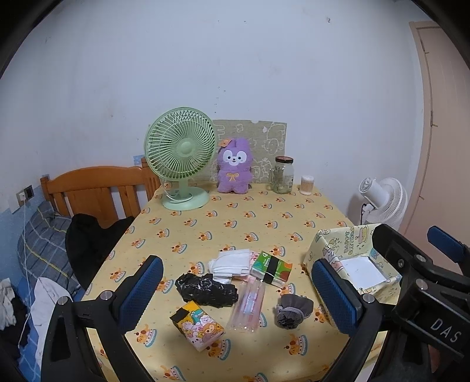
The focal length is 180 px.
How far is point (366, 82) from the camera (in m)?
0.58
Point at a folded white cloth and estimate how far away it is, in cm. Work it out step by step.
Position in the image: (232, 263)
Edge pixels: (207, 269), (252, 265)
Apparent size = √((252 - 207)² + (269 - 265)²) = 45 px
Real size ≈ 8.1 cm
Distance from the camera = focal length · real size / apparent size = 180 · 8.1 / 45 = 32.4 cm
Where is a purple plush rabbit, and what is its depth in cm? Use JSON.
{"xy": [235, 166], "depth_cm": 67.1}
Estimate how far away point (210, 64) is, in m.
0.57
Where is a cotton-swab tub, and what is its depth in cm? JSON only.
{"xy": [307, 185], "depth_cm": 69.7}
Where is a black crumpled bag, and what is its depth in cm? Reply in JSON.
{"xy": [205, 289], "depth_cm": 26.6}
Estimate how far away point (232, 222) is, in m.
0.52
